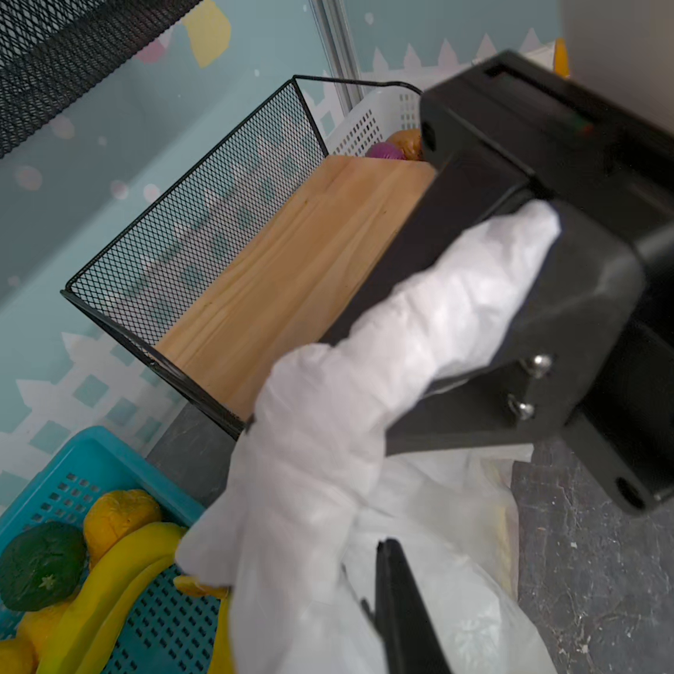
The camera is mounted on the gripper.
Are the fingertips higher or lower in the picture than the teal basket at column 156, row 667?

Higher.

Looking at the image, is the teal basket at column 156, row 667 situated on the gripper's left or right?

Left.

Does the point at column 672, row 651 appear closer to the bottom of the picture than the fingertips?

Yes.

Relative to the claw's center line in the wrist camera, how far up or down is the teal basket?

320 millimetres down.

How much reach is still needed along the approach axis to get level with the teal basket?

135 millimetres.

